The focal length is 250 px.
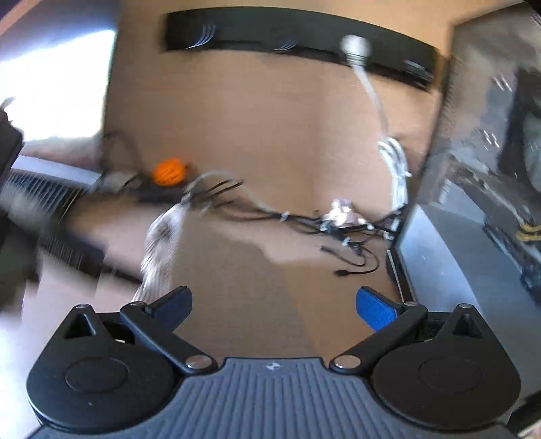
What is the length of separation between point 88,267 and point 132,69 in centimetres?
45.1

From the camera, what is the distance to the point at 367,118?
14.35 inches

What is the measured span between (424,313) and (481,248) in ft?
0.883

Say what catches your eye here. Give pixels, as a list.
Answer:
- garment (162, 243)

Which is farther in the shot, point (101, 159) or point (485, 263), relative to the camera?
point (101, 159)

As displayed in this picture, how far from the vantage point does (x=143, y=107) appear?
419 mm

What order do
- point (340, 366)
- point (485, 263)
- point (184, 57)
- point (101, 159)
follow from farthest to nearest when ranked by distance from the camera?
point (184, 57) → point (101, 159) → point (485, 263) → point (340, 366)

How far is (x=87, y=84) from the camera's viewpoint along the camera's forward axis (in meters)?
0.236

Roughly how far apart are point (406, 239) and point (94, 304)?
0.443m

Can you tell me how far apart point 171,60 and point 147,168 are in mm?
236

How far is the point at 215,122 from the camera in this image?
41.5 centimetres

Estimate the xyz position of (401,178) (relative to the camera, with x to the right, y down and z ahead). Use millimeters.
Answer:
(213, -88, 378)

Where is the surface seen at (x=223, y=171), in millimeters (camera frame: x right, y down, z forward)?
(-88, -103, 423)

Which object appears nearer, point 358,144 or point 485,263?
point 485,263

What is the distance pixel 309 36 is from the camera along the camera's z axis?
29.8 centimetres

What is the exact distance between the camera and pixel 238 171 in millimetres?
453

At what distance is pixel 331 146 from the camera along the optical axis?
403mm

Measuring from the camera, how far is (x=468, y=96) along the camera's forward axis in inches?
9.11
